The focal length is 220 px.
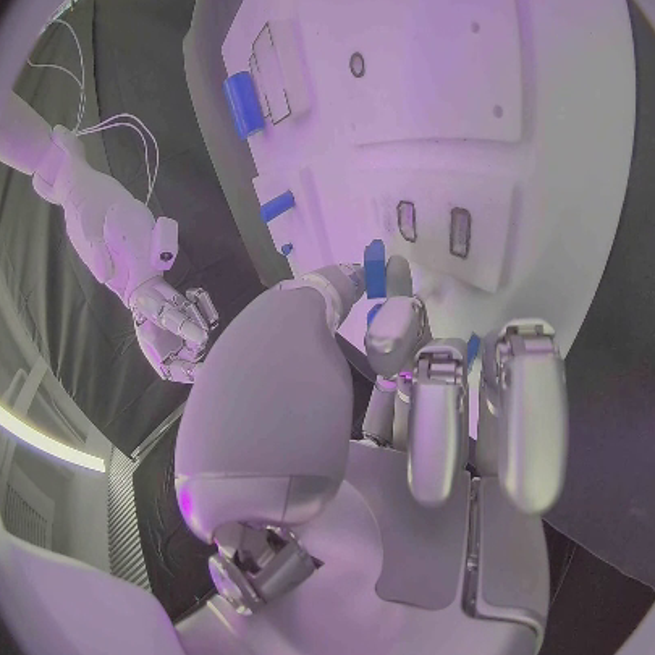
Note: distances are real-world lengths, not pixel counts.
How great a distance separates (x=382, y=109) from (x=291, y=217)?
0.173m

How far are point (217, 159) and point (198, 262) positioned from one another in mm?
646

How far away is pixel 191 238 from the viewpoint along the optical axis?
3.040 feet

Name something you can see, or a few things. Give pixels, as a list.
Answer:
- small blue peg (376, 269)

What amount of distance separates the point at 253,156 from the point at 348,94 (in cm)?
22.9

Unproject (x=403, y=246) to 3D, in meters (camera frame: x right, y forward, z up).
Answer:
(0.053, 0.142, 0.046)

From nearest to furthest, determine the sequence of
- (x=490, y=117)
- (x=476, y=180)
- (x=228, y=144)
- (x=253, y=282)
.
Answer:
(x=490, y=117) < (x=476, y=180) < (x=228, y=144) < (x=253, y=282)

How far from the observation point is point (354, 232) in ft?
0.611

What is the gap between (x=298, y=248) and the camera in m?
0.286

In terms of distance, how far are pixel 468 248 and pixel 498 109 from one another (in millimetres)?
60

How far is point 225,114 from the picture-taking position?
29.8 cm

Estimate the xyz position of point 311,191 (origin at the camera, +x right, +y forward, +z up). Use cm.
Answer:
(-1.8, 20.4, 10.9)

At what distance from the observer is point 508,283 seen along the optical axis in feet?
0.307

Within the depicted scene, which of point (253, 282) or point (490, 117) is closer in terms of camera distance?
point (490, 117)

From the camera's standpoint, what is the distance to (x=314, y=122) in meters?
0.151

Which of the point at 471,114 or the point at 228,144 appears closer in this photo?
the point at 471,114

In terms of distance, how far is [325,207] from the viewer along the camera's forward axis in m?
0.205

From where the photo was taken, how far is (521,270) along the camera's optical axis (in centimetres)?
8.3
